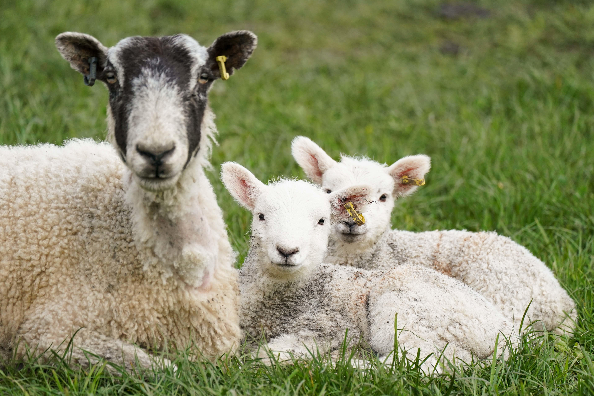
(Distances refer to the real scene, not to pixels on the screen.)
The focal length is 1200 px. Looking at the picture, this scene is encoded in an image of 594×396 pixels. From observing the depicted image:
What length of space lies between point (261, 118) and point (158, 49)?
899 centimetres

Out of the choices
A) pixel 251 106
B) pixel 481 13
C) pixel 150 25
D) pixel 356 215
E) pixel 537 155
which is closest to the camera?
pixel 356 215

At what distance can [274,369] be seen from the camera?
20.9 ft

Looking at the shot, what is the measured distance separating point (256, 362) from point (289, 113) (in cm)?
870

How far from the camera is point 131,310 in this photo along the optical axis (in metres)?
6.50

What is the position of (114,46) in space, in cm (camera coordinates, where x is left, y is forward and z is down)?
(89, 584, -73)

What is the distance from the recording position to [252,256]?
320 inches

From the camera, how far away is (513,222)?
36.0 ft

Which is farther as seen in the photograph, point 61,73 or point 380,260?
point 61,73

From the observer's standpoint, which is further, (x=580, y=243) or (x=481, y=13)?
(x=481, y=13)

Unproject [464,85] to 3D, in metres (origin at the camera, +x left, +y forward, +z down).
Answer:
(-2.38, 17.11, -1.59)

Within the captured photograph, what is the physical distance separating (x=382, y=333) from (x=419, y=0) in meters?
17.2

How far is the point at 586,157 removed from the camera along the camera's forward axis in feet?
41.5

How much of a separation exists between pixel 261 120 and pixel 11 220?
326 inches

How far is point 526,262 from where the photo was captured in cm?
839

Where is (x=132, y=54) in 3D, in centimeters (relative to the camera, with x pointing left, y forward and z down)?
(81, 590, -70)

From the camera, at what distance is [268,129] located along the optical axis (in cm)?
1451

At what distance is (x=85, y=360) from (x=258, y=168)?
607cm

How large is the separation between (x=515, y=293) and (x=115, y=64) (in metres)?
3.43

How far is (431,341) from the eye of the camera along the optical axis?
6873 mm

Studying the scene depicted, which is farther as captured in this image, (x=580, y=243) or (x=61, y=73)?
(x=61, y=73)

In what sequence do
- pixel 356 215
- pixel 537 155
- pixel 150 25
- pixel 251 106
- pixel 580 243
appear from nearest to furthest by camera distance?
pixel 356 215
pixel 580 243
pixel 537 155
pixel 251 106
pixel 150 25

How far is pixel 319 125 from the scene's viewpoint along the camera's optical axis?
48.8 ft
